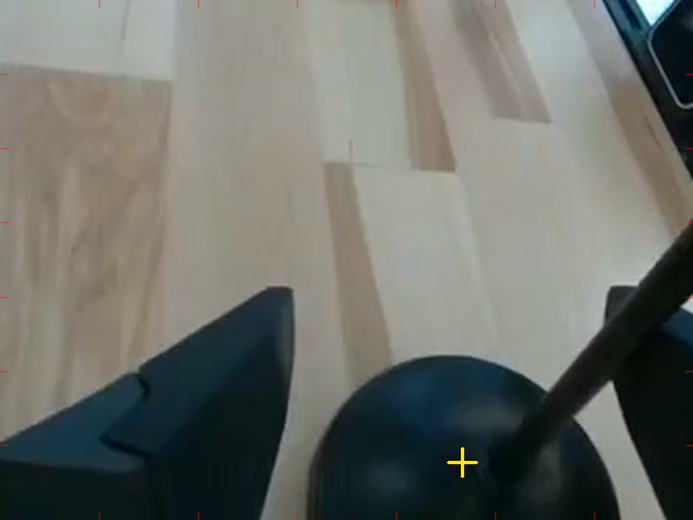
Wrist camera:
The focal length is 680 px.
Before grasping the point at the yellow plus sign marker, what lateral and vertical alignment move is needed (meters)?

right: 0.006 metres, down: 0.053 metres

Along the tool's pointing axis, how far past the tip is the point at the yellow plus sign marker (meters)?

0.029 metres

